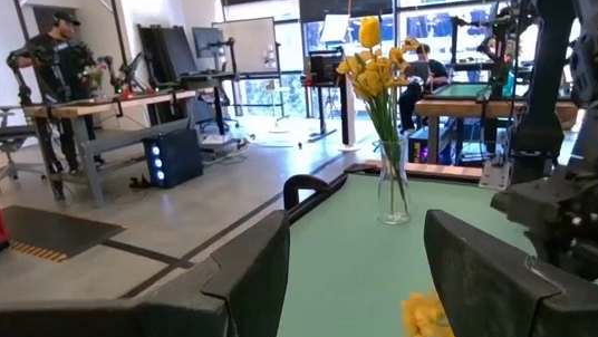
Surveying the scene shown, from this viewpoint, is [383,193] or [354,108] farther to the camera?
[354,108]

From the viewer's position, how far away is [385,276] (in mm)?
467

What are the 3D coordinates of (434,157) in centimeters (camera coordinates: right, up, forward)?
(79.4, 6.2, 206.1)

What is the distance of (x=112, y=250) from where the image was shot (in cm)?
239.1

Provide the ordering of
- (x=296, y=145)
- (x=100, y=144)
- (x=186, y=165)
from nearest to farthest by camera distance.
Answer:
(x=100, y=144) < (x=186, y=165) < (x=296, y=145)

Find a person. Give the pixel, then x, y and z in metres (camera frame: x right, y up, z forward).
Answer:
(58, 67), at (-2.088, 0.881, 3.262)

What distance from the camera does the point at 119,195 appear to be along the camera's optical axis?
133.38 inches

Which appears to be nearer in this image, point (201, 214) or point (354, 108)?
point (201, 214)

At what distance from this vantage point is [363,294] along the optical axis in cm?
43.7

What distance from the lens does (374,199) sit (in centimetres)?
70.5

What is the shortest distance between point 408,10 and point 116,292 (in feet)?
13.24

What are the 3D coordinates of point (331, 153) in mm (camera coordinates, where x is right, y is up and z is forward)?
(372, 168, 3999)

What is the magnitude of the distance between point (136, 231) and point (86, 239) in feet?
1.07

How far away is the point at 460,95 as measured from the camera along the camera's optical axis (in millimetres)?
1955

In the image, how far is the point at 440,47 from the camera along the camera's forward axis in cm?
388.8

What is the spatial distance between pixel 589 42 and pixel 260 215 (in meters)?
2.50

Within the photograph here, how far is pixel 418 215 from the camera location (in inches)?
24.32

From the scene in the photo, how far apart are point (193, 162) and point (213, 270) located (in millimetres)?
3756
